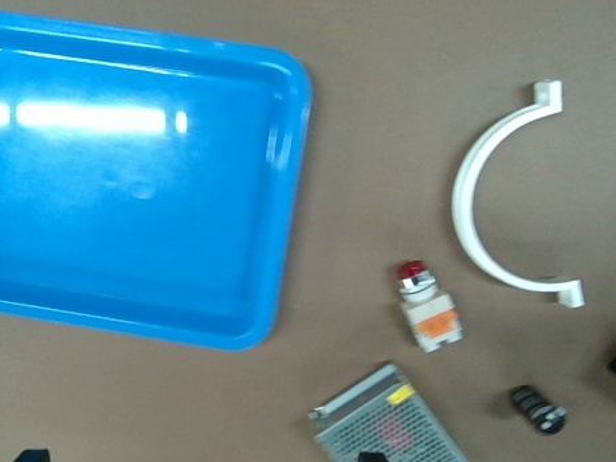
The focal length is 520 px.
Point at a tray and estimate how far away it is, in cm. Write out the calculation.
Pixel: (112, 167)
Opposite edges: (82, 324), (124, 29)
Apparent size = √((124 − 82)² + (324 − 29)²) = 298 px
True size ≈ 26.2 cm
Depth = focal length × true size ÷ apparent size = 520 × 26.2 ÷ 298 = 45.7 cm
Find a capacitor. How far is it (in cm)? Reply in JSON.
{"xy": [546, 418], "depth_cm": 45.7}
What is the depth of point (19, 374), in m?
0.538
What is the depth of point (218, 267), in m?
0.497
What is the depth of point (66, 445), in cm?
55.4
